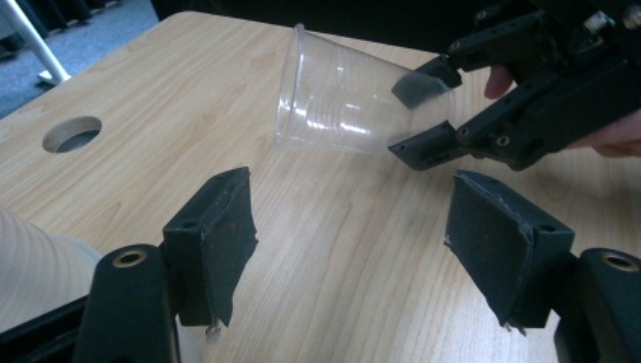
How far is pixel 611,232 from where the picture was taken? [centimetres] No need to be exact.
21 cm

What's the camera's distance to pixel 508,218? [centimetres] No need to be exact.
7 cm

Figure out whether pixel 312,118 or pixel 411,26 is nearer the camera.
pixel 312,118

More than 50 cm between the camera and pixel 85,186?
no

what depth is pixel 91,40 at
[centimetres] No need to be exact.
166 cm

